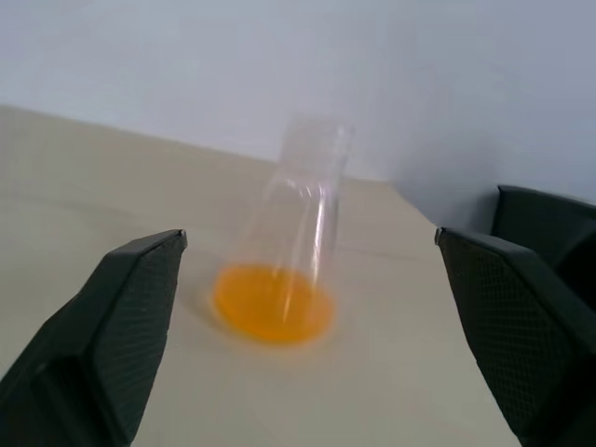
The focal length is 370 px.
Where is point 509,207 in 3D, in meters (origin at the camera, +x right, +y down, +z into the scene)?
(0.481, -0.035, 0.809)

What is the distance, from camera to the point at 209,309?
282 mm

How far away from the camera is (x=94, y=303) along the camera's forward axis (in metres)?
0.062

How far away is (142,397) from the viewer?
73 mm

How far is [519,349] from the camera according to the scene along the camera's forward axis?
0.224 feet

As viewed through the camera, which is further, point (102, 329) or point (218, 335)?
point (218, 335)

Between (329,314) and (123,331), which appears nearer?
(123,331)

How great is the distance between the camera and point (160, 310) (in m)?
0.083

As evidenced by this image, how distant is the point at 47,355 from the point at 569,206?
3.088 feet

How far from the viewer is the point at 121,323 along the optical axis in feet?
0.208

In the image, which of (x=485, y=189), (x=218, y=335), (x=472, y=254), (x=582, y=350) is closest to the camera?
(x=582, y=350)

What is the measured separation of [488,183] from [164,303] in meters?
0.888

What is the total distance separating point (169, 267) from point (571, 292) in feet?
0.277

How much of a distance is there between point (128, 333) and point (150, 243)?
0.96 inches

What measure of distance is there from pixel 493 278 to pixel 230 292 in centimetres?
23.6

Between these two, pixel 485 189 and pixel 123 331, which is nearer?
pixel 123 331

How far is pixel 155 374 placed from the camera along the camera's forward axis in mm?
80

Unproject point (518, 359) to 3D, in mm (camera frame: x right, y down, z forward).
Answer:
(42, 26, 68)

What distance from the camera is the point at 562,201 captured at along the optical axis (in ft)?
2.517

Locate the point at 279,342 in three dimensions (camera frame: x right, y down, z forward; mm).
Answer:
(-10, 88, 270)

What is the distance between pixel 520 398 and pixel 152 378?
0.240 feet

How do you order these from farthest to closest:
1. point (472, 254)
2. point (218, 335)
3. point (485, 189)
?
1. point (485, 189)
2. point (218, 335)
3. point (472, 254)

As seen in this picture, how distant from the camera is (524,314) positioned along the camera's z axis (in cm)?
6.6
